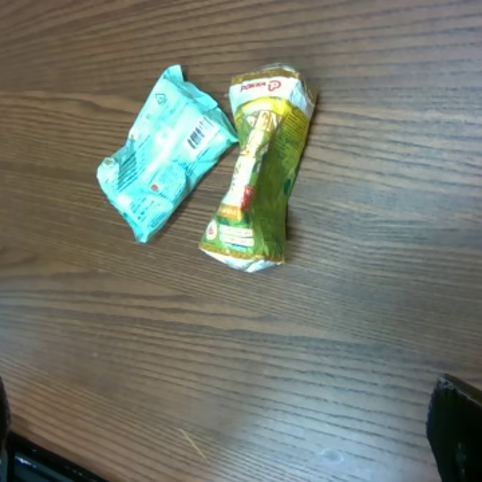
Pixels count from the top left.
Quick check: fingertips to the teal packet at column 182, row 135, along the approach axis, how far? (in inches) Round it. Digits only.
11
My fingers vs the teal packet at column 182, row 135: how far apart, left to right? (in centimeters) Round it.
left 3
